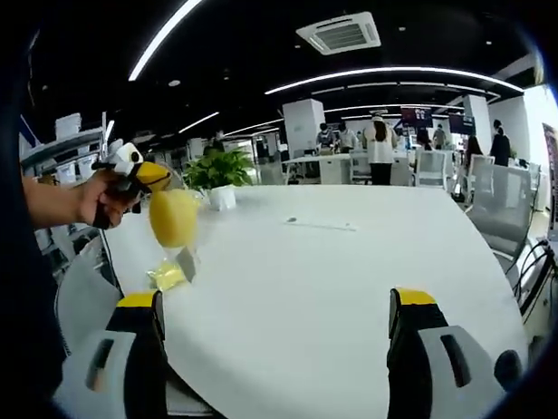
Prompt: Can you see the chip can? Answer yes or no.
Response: no

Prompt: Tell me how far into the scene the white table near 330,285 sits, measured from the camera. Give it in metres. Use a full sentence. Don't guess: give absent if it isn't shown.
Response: The estimated depth of the white table near 330,285 from the camera is 0.35m.

